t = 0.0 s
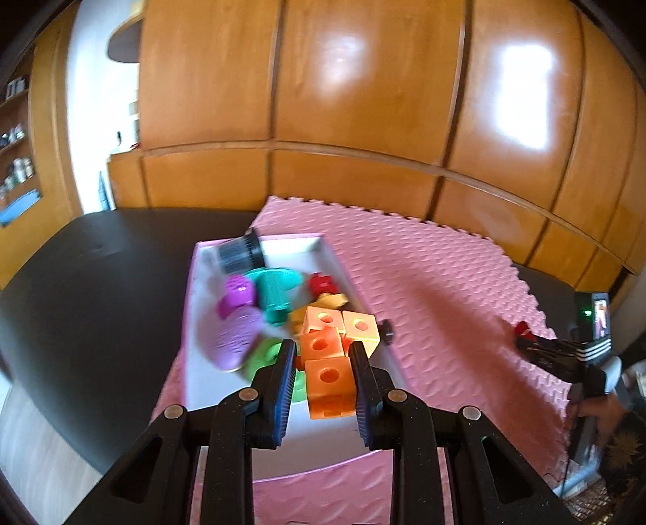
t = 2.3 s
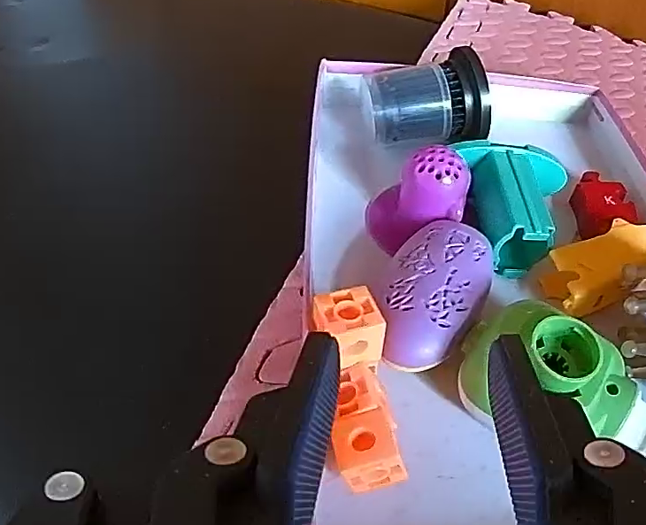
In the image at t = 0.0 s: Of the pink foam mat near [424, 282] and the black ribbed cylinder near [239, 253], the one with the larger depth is the pink foam mat.
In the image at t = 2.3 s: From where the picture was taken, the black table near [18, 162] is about 34.7 cm away.
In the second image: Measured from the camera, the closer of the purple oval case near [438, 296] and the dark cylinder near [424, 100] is the purple oval case.
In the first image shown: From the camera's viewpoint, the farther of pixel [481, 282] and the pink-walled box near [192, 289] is pixel [481, 282].
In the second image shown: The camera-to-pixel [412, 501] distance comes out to 17.8 cm.
